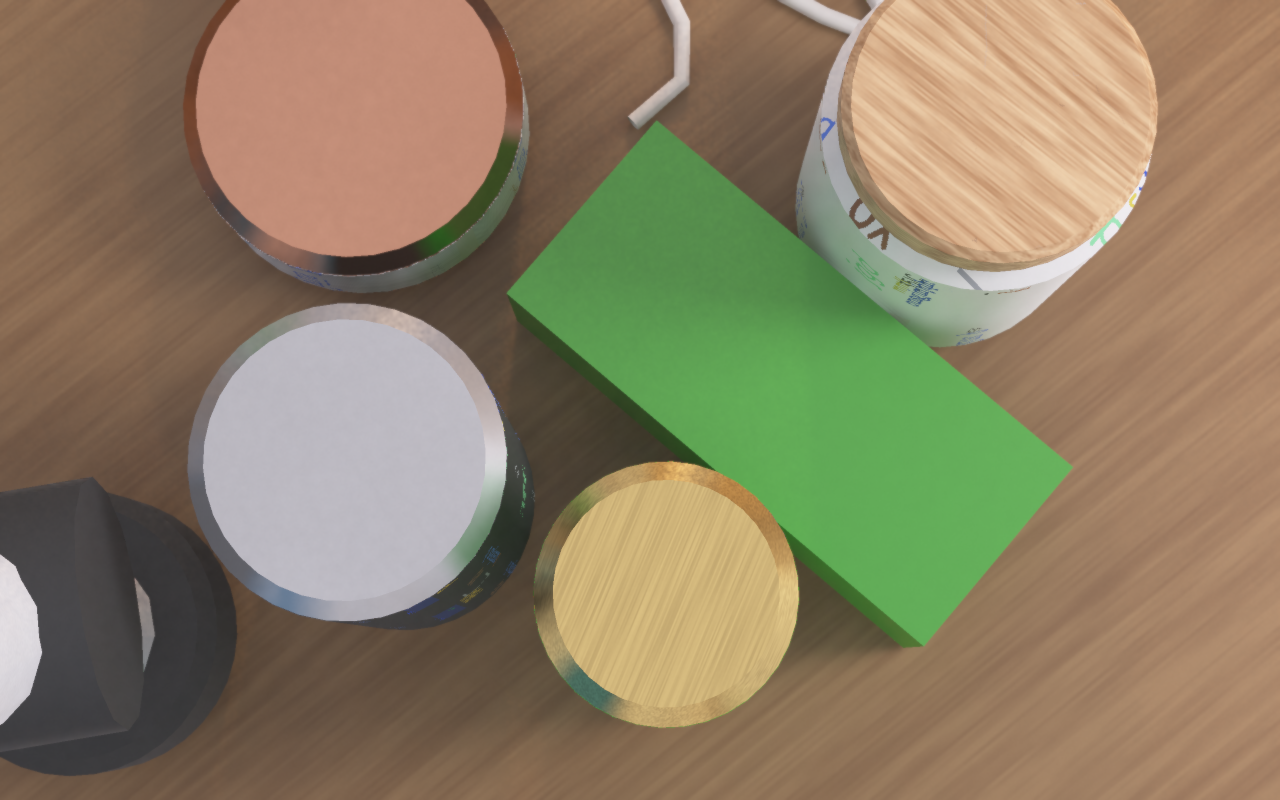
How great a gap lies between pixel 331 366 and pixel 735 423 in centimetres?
11.6

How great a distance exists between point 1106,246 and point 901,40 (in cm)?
13.4

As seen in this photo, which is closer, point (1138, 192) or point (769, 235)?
point (1138, 192)

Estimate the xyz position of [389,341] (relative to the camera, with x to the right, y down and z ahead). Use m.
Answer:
(-0.052, -0.012, 0.470)

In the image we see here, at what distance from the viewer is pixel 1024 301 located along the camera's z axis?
0.53m

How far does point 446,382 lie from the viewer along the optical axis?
469 millimetres

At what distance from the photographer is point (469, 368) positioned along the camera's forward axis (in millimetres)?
472

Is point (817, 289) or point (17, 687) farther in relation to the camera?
point (817, 289)

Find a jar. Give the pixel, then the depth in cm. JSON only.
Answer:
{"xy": [976, 156], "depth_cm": 48.1}

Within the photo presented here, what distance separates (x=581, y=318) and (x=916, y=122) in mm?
106

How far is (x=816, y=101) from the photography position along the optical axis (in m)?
0.60

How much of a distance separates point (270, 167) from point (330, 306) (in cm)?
10.0

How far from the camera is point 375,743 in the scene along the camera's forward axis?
1.907 feet

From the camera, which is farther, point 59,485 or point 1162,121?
point 1162,121

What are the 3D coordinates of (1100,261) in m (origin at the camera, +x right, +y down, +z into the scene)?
(0.120, -0.036, 0.595)

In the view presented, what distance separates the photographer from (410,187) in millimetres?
562

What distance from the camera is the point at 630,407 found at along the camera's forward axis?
1.862 feet

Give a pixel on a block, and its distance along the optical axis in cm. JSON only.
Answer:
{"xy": [786, 386], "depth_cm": 54.7}

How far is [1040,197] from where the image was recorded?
0.48 meters
